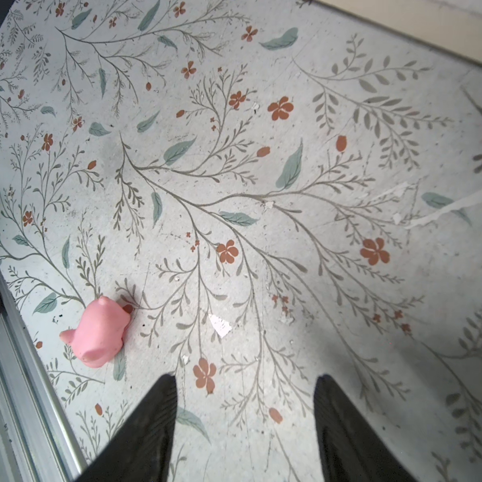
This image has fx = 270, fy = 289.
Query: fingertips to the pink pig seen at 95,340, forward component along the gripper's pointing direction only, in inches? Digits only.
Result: 2.8
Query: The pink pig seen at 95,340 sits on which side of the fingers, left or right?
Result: left
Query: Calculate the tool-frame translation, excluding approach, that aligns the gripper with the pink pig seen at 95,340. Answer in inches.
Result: 3.9 left, 2.1 down
